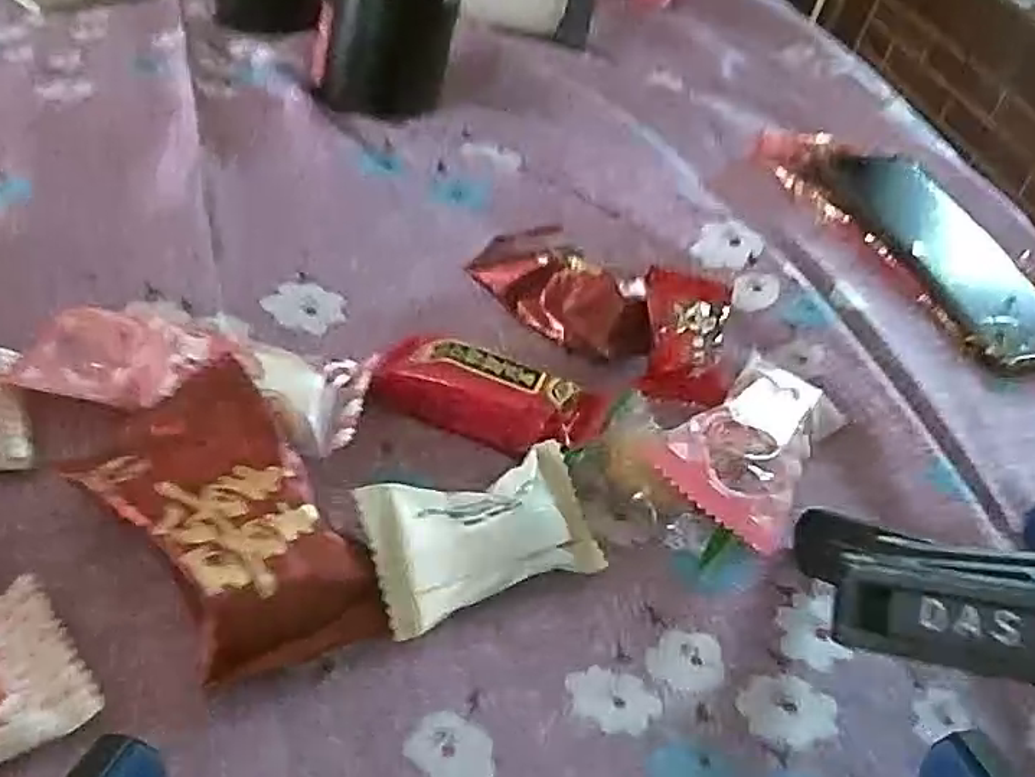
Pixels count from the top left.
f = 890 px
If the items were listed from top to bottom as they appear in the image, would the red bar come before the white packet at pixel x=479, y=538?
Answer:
yes
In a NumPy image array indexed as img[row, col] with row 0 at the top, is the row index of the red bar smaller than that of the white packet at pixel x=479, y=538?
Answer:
yes
